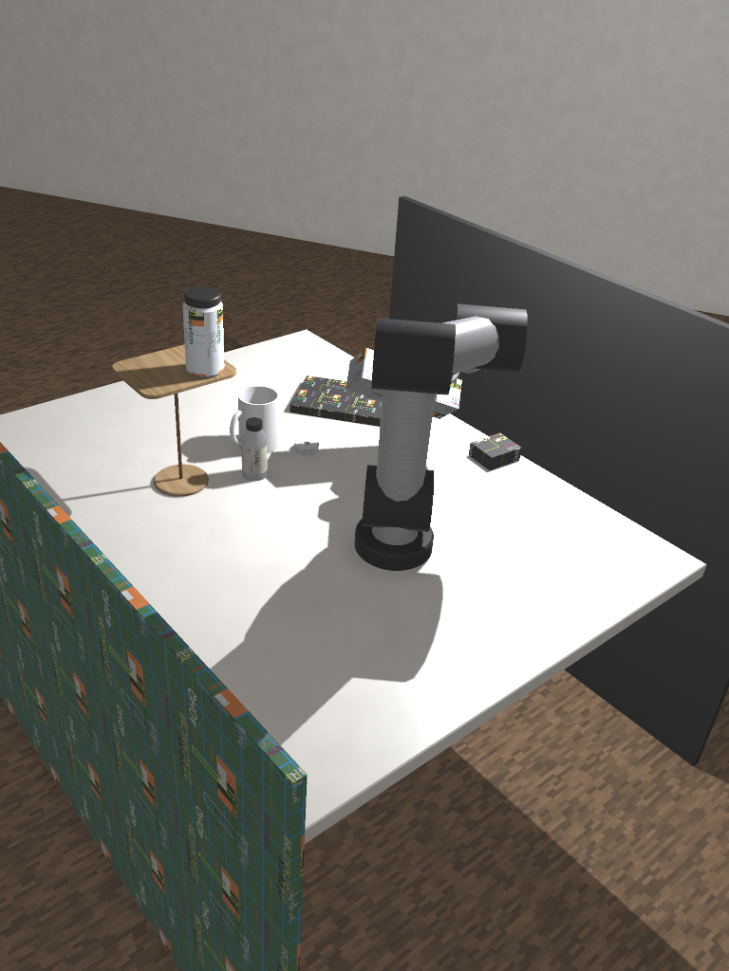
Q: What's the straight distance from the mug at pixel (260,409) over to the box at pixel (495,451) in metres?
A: 0.46 m
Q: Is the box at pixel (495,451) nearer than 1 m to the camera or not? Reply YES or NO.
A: NO
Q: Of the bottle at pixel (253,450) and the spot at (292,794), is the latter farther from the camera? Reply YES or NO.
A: NO
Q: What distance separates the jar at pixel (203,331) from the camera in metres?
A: 1.49 m
